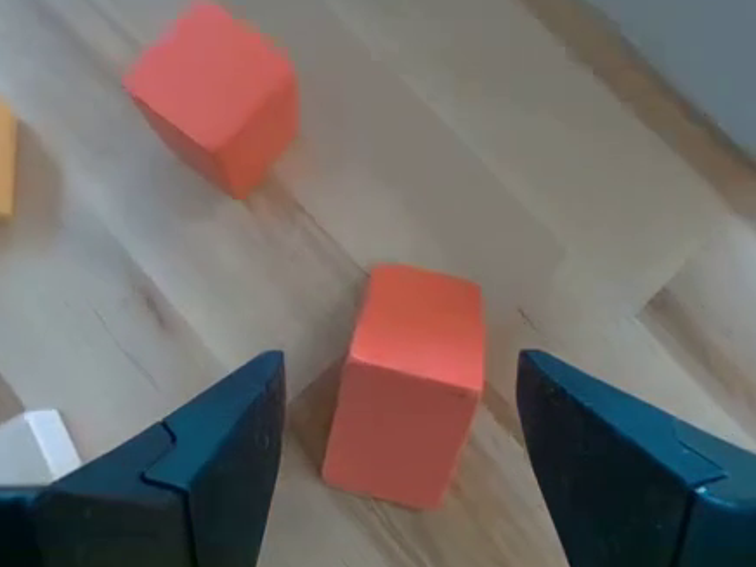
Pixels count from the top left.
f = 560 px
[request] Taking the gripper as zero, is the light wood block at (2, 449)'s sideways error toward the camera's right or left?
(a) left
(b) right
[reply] (a) left
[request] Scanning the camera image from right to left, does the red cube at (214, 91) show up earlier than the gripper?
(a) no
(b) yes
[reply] (a) no
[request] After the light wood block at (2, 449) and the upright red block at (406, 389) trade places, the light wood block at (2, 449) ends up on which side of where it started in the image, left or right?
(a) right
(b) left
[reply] (a) right
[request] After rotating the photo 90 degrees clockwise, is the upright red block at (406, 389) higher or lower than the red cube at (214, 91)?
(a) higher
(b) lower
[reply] (b) lower
